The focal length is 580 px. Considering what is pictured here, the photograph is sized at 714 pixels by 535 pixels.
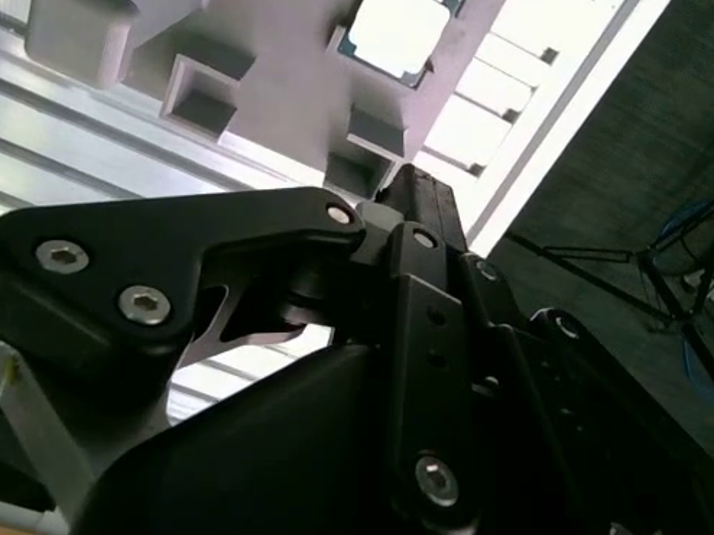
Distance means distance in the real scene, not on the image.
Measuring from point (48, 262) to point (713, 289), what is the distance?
3.962 feet

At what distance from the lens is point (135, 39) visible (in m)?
0.199

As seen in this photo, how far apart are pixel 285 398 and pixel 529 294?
141.2 cm

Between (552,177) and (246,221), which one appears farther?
(552,177)

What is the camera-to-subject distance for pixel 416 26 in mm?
286

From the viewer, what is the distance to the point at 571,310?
144.4 centimetres

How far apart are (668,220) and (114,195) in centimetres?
127.8

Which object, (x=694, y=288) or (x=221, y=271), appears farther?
(x=694, y=288)

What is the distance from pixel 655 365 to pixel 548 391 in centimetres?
167.1

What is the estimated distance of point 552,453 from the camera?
0.079 metres

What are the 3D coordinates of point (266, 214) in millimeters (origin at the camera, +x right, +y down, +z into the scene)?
(-17, -10, 106)

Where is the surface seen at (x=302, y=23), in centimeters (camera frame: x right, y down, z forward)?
(-2.9, -13.2, 30.4)

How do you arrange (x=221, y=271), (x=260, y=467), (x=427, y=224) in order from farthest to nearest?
(x=427, y=224) > (x=221, y=271) > (x=260, y=467)

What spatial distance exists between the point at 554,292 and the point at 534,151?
1144 millimetres

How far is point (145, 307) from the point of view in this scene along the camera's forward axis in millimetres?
78

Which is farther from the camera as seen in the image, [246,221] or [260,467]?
[246,221]

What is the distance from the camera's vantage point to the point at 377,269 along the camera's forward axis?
11.5 centimetres

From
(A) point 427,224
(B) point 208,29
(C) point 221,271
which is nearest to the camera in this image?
(C) point 221,271

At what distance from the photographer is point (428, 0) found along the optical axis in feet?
0.913

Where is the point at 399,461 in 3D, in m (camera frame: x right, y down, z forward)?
(0.005, 0.022, 0.067)

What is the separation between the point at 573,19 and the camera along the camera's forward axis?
0.299m

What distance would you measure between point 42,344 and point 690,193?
144.6cm

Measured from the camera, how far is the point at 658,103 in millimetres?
1149
